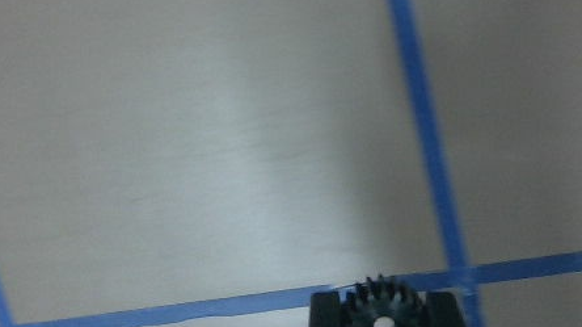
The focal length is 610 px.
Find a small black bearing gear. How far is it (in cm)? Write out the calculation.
Location: (386, 319)
Edges: (342, 325), (425, 325)
Apparent size = 425 - 342 = 83 px
Actual size ~ 1.9 cm
Depth = focal length * actual size / apparent size = 610 * 1.9 / 83 = 14.0 cm
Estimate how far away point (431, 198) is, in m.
0.285
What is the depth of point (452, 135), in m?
0.279
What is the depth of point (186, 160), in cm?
29.3
